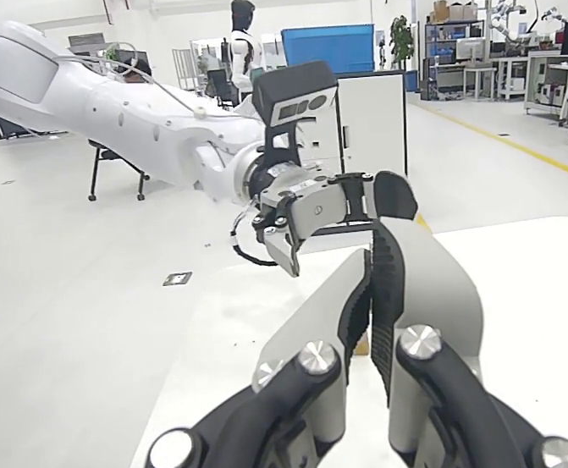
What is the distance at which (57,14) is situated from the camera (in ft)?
21.365

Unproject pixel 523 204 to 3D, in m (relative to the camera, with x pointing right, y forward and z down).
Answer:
(1.541, 2.380, -0.204)

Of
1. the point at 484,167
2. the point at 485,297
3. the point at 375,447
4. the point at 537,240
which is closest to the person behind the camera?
the point at 375,447

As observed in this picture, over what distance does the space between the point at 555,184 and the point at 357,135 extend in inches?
64.67

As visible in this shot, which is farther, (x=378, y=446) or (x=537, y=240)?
(x=537, y=240)

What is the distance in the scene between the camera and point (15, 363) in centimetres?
166.1

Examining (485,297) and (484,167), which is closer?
(485,297)

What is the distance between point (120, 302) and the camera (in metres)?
1.972

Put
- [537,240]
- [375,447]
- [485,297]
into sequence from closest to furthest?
[375,447] < [485,297] < [537,240]

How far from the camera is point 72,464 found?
3.807 ft

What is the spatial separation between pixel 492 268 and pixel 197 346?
38.8cm

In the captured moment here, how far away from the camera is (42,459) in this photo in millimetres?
1193

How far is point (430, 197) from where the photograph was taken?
9.112 ft

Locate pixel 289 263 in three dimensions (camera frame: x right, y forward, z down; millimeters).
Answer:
(8, 374, 25)

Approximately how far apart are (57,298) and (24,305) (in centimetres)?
15.1

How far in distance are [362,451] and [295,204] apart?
209 millimetres

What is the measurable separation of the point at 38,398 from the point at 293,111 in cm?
153.8

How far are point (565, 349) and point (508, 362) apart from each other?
60mm

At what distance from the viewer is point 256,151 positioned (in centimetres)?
43.5

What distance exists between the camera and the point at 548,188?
2.538 meters

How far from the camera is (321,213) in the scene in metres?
0.363

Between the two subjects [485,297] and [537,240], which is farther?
[537,240]

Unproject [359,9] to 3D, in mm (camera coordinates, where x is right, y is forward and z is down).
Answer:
(1201, 6203, -3527)
